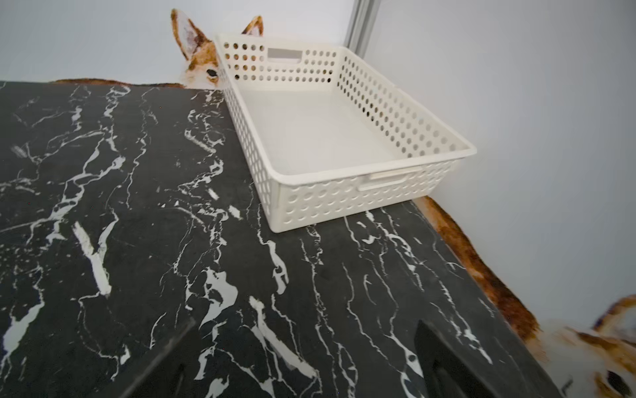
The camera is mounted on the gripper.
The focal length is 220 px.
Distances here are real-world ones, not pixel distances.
How far is it from the point at (255,65) over to the point at (311,153)? Answer: 206 mm
How much distance lies between the point at (197,176) and the point at (520,113), point to point? Answer: Roughly 362 mm in a straight line.
Tell me the distance from the viewpoint to the point at (552,329). Answer: Roughly 228 mm from the viewpoint.
Compare the depth of the point at (255,65) and the point at (311,153). Which is farther? Answer: The point at (255,65) is further.
Please report the distance between the lens and the point at (520,113). Answer: It's about 235 mm away.
distance from camera to the point at (210,293)? Answer: 185 mm, roughly.
